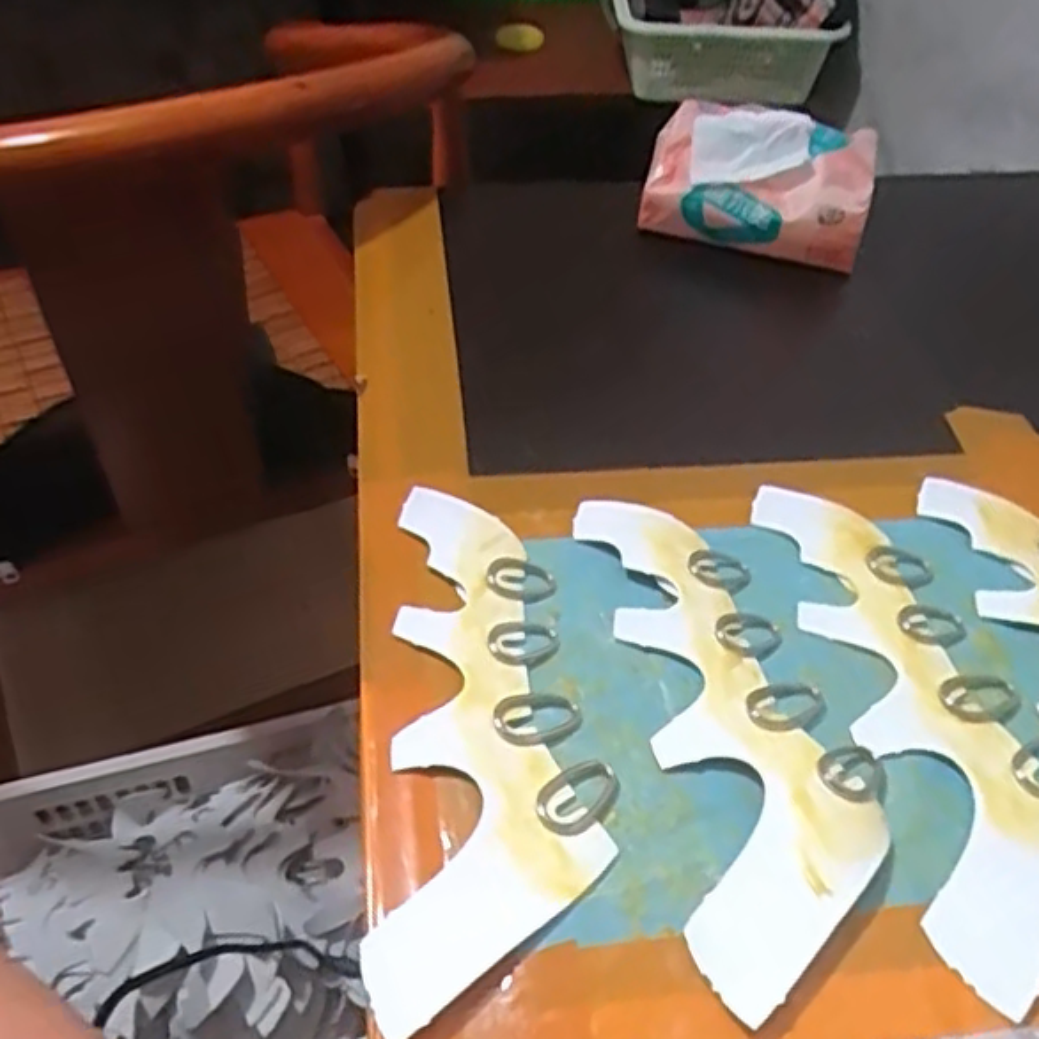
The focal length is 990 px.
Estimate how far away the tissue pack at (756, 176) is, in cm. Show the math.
Edge pixels: (651, 158), (871, 204)
Actual size ≈ 13.7 cm
Size in pixels = √((871 - 651)² + (204 - 158)²) = 225 px
Distance = focal length × actual size / size in pixels = 990 × 13.7 / 225 = 60.3 cm
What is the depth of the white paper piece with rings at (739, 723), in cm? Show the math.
Edge pixels: (619, 502), (762, 1026)
Actual size ≈ 20.6 cm
Size in pixels = √((762 - 619)² + (1026 - 502)²) = 543 px
Distance = focal length × actual size / size in pixels = 990 × 20.6 / 543 = 37.6 cm
